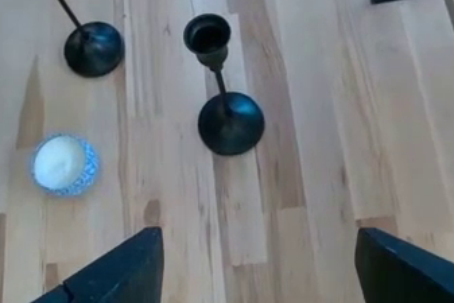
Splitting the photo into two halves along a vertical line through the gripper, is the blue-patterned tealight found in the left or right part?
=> left
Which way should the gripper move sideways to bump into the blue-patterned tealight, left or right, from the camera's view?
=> left
